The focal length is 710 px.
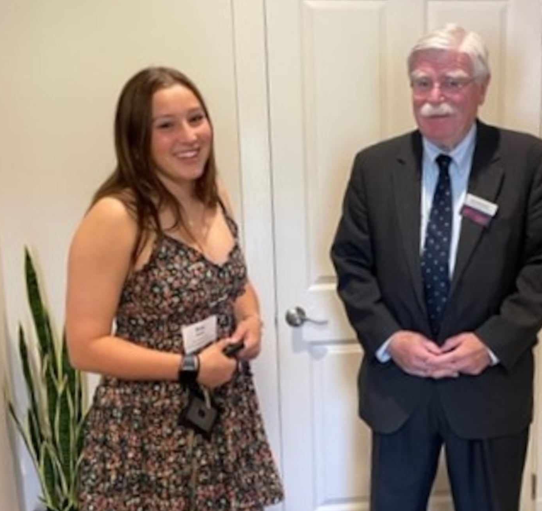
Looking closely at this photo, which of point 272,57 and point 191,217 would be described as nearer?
point 191,217

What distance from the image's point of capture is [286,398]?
2415mm

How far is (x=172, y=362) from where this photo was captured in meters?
1.55

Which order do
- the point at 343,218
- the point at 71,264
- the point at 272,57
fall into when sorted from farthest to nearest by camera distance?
1. the point at 272,57
2. the point at 343,218
3. the point at 71,264

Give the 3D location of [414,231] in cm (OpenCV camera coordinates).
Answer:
(36, -6, 176)

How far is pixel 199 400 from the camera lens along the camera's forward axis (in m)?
1.60

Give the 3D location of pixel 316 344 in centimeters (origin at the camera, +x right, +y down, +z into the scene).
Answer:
(15, 30, 241)

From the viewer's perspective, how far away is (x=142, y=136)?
1557 millimetres

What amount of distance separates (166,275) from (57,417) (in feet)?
2.79

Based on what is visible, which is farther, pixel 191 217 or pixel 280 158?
pixel 280 158

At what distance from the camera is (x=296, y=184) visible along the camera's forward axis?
2.32 m

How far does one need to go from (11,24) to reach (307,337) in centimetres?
135

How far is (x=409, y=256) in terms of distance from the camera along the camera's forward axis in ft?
5.77

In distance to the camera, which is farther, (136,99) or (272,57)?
(272,57)

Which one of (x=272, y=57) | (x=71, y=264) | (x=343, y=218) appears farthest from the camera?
(x=272, y=57)

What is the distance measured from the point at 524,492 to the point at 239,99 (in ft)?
5.63

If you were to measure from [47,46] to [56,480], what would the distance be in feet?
4.39

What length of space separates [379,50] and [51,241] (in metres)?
1.22

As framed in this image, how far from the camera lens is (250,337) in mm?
1722

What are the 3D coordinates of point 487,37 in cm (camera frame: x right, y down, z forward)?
(71, -72, 232)

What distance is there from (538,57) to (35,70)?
5.30ft

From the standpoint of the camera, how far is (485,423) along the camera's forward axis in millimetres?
1747

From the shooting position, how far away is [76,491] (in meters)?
2.18
